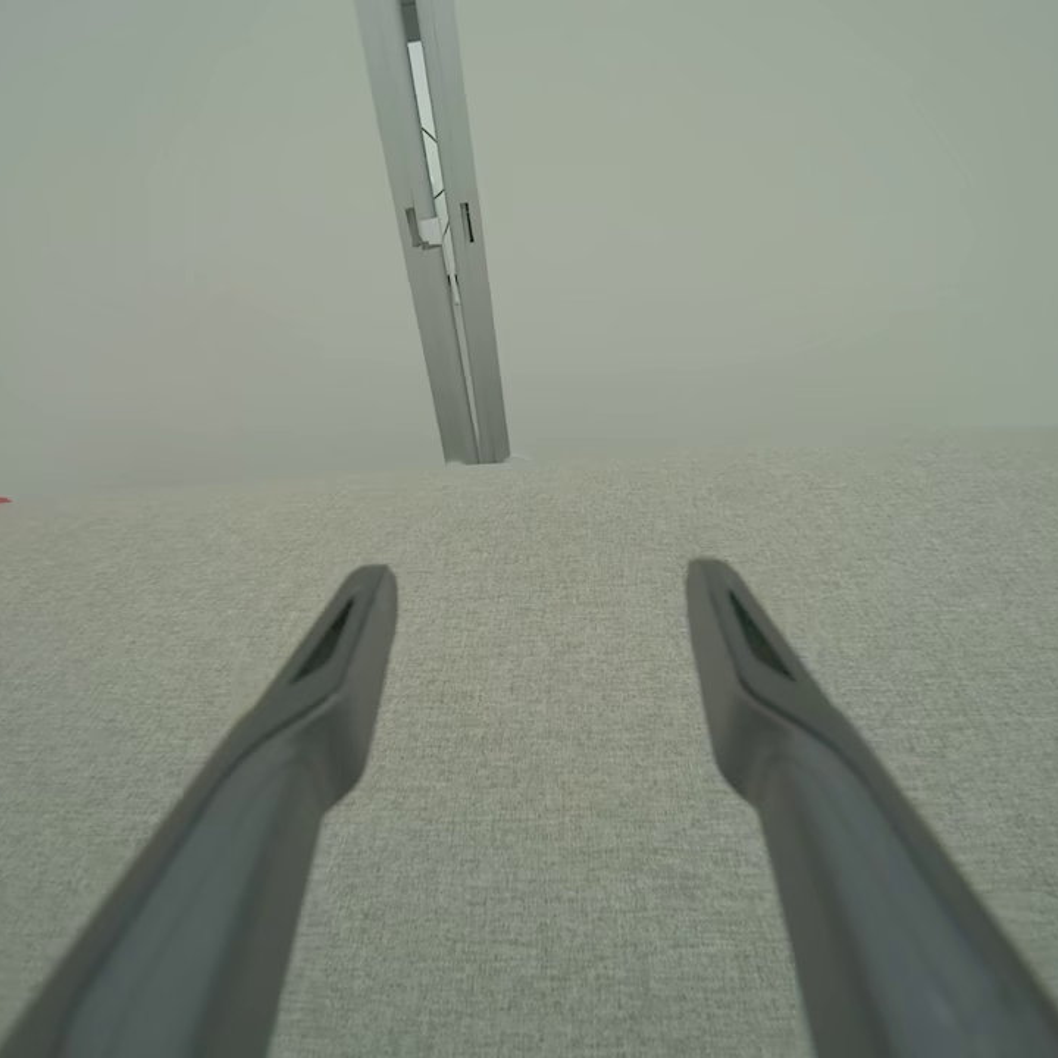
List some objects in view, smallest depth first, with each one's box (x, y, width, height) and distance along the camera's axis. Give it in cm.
1. gray plastic object: [0, 566, 397, 492], 5.7 cm
2. gray metal post: [416, 0, 94, 463], 61.4 cm
3. gray metal post: [356, 0, 126, 464], 76.2 cm

